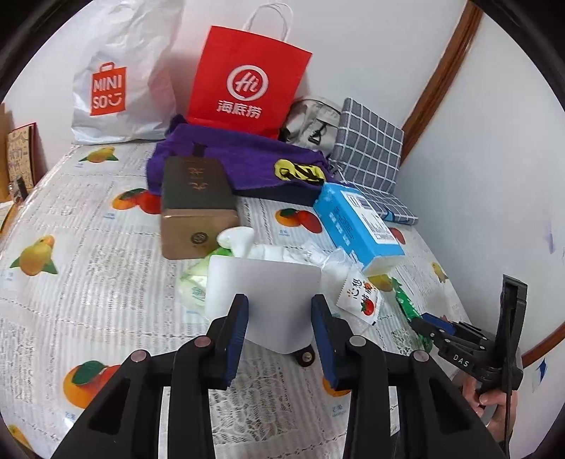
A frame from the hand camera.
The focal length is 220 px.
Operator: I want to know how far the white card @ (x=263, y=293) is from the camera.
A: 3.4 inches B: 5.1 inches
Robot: B
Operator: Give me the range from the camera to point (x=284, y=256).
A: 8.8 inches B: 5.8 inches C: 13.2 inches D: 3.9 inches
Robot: A
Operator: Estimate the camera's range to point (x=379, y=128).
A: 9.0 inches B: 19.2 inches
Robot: B
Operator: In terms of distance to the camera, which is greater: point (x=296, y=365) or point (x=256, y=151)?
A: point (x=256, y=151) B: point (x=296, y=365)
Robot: A
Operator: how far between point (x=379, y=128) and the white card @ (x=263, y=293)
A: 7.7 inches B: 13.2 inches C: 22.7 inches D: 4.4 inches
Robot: C
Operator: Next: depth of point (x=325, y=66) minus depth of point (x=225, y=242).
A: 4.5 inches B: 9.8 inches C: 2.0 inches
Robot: B
